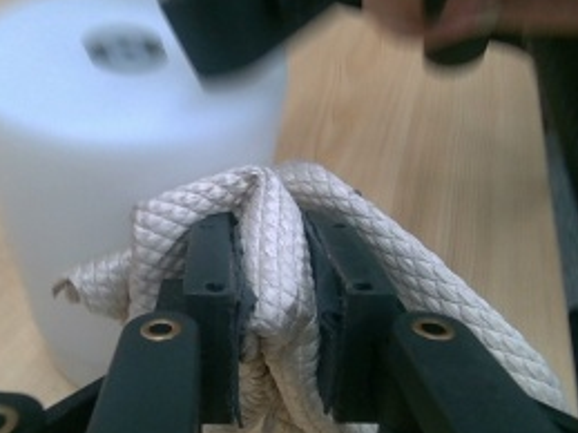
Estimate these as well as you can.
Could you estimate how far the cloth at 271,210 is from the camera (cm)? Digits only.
9
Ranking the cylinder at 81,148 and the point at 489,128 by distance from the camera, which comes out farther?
point at 489,128
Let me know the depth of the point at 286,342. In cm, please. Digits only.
8
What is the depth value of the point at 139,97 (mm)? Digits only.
109
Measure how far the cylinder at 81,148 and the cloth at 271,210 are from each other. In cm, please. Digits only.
4
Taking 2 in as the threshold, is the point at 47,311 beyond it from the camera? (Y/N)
Y
